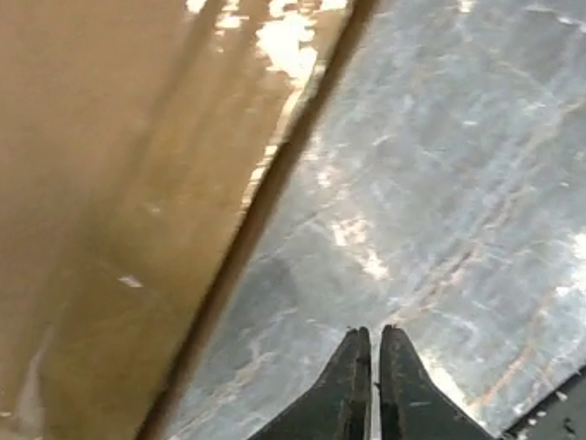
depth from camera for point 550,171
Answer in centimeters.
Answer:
approximately 18.9 centimeters
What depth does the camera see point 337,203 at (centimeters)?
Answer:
approximately 16.9 centimeters
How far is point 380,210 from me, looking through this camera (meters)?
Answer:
approximately 0.174 meters
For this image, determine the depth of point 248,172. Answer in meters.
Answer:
approximately 0.160 meters
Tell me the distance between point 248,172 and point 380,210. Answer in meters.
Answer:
approximately 0.036 meters
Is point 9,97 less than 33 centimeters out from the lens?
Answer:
yes
